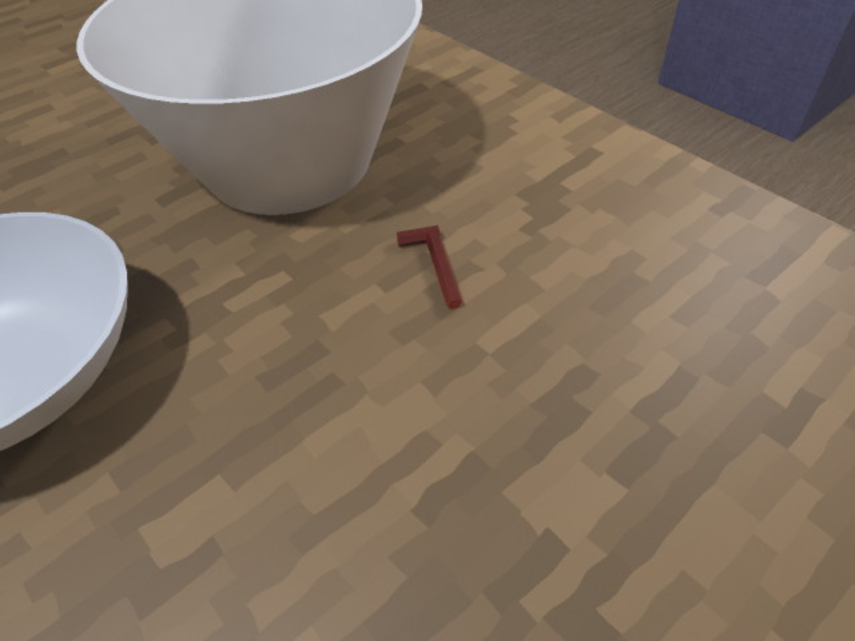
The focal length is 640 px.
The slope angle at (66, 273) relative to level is 51°.
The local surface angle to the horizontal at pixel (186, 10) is 68°.
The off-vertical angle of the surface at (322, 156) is 22°.
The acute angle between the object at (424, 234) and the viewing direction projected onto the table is 10°.
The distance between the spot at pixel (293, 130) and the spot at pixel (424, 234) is 8.9 centimeters.
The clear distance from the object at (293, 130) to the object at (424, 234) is 4.8 centimeters.
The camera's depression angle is 49°.
